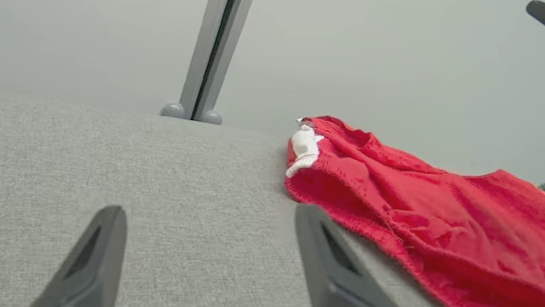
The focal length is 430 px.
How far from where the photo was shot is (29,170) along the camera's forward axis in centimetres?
24.7

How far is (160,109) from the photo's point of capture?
2.408 ft

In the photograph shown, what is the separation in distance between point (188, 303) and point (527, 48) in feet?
3.10

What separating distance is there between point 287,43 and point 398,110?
11.52 inches

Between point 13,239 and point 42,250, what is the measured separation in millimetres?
16

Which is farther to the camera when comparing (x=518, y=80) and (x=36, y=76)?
(x=518, y=80)

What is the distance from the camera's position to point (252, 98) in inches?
31.11

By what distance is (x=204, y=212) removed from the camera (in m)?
0.28

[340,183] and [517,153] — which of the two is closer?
[340,183]

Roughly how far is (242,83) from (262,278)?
0.56 m

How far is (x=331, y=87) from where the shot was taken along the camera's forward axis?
0.83 metres

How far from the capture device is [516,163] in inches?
44.05

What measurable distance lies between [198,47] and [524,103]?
0.74m

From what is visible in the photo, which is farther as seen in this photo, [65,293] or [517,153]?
[517,153]

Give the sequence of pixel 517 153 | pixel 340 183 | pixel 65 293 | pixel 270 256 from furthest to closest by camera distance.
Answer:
1. pixel 517 153
2. pixel 340 183
3. pixel 270 256
4. pixel 65 293

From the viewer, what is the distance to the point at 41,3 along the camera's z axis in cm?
58.3

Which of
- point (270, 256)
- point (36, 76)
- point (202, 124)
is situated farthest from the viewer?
point (36, 76)

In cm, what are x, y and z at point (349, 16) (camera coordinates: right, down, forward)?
(12.8, -23.1, 76.4)

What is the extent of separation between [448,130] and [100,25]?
0.74m

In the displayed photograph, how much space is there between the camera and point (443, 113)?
3.124 ft

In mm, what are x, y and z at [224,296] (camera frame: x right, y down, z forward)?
(-25, 75, 218)

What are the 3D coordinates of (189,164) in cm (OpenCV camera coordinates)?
(-6.3, 0.9, 32.6)

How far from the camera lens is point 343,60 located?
0.81 meters
